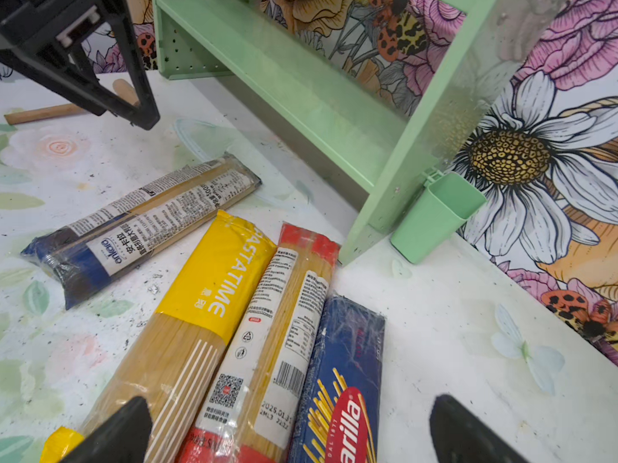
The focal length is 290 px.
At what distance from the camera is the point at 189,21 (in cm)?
44.7

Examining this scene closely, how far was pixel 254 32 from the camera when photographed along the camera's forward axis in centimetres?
49.3

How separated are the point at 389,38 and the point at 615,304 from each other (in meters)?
0.521

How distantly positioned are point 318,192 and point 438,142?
0.206 metres

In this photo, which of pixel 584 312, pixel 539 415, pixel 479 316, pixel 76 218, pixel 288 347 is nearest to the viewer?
pixel 288 347

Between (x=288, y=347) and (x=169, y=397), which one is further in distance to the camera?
(x=288, y=347)

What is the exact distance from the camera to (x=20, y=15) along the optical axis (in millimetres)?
135

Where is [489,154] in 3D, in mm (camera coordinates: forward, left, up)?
(483, -286, 113)

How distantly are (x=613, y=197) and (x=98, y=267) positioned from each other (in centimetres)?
62.3

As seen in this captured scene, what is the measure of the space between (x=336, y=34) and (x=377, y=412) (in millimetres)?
620

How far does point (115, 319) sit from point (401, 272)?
36.1 centimetres

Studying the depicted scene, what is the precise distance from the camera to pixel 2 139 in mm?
356

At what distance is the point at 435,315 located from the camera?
392 mm

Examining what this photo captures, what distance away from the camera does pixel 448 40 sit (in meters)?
0.471

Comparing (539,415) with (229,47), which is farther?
(229,47)

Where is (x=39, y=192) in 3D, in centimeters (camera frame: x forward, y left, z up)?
(32.3, 32.1, 4.3)

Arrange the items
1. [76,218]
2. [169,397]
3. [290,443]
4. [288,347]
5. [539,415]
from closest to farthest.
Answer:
[169,397]
[290,443]
[288,347]
[76,218]
[539,415]

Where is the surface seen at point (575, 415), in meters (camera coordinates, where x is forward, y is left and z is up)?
(0.360, -0.324, -0.210)

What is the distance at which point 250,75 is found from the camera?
1.273 feet

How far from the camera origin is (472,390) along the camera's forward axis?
337mm

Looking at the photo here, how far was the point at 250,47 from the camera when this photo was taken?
0.450 meters

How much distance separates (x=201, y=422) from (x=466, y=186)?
0.421m

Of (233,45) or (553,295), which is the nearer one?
(233,45)
